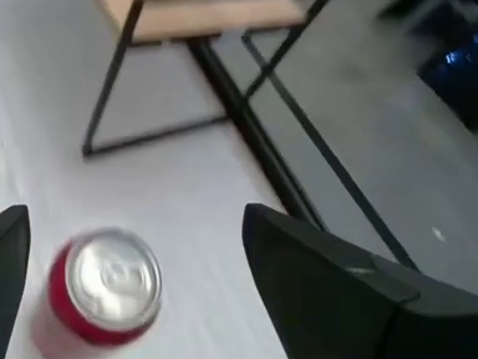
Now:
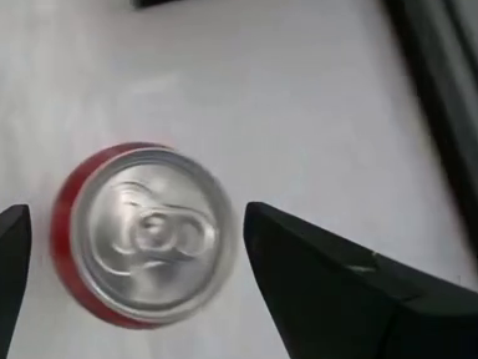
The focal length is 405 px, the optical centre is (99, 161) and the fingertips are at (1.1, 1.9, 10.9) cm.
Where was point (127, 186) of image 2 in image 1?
[95, 250]
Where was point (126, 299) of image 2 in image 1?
[103, 318]
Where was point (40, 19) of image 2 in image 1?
[16, 166]
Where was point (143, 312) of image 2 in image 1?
[114, 324]
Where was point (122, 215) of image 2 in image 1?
[94, 267]
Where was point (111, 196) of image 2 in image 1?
[86, 256]
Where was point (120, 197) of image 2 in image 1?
[91, 257]
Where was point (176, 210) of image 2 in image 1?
[125, 263]
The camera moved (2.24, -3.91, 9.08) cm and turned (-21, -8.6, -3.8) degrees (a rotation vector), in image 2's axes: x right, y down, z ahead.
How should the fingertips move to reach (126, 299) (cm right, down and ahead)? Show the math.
Same point in image 1: (103, 318)
Lens distortion: small
With the camera's turn undone = (103, 318) rotated by (21, 8.6, 3.8) degrees = (158, 165)
Parallax in y = 165 - 299 = -134 px
Pixels from centre = 165 - 161 = 4 px
Depth = (focal length × move down - pixels from centre × move ahead) / parallax = (405 × (-3.91) - 4 × 9.08) / (-134) = (-1583.55 - 36.32) / (-134) = -1619.87 / (-134) = 12.1 cm
Right of the camera = (x - centre x) × depth / focal length = (126 - 99) × 12.1 / 405 = 0.8 cm
Down from the camera = (y - centre y) × depth / focal length = (299 - 161) × 12.1 / 405 = 4.1 cm
Offset = (right, down, depth) - fingertips = (0.8, 4.1, 12.1) - (1.1, 1.9, 10.9) = (-0.3, 2.2, 1.2) cm
Between the fingers? no
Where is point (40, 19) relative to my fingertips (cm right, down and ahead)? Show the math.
Same point in image 1: (16, 166)
Lens distortion: small
With the camera's turn undone = (16, 166) rotated by (21, 8.6, 3.8) degrees = (80, 9)
Parallax in x = 80 - 40 = 40 px
Pixels from centre = 80 - 99 = -19 px
Depth = (focal length × move right - pixels from centre × move ahead) / parallax = (405 × 2.24 - (-19) × 9.08) / 40 = (907.2 - (-172.52)) / 40 = 1079.72 / 40 = 27.0 cm
Right of the camera = (x - centre x) × depth / focal length = (40 - 99) × 27.0 / 405 = -3.9 cm
Down from the camera = (y - centre y) × depth / focal length = (19 - 161) × 27.0 / 405 = -9.5 cm
Offset = (right, down, depth) - fingertips = (-3.9, -9.5, 27.0) - (1.1, 1.9, 10.9) = (-5.0, -11.4, 16.1) cm
Between the fingers? no
